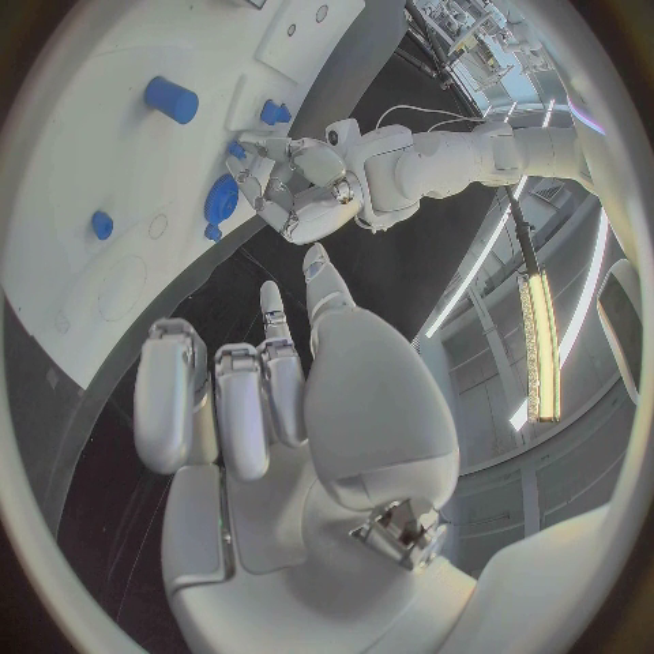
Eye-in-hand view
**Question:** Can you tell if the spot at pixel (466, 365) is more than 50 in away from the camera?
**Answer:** Yes.

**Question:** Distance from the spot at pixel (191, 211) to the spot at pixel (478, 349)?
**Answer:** 120.8 in.

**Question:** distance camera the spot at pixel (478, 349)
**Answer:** 80.0 in.

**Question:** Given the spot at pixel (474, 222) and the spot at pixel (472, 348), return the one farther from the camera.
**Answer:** The spot at pixel (472, 348).

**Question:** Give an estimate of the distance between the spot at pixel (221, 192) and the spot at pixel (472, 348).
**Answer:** 121.7 in.

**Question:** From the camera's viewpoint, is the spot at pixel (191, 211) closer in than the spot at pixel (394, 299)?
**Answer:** Yes.

